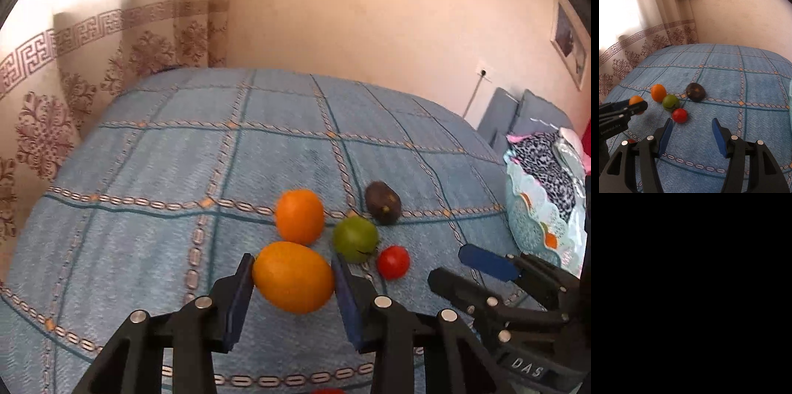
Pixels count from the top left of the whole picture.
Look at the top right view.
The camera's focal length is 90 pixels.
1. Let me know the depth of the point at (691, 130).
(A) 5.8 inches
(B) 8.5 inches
A
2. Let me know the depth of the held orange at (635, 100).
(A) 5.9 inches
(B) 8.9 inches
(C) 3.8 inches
A
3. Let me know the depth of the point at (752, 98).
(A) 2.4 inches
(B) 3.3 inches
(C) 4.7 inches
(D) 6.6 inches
D
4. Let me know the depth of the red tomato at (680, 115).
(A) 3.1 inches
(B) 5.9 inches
B
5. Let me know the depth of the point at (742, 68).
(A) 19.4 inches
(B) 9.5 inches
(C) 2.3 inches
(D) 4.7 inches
B
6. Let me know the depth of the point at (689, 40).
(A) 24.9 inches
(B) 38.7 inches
B
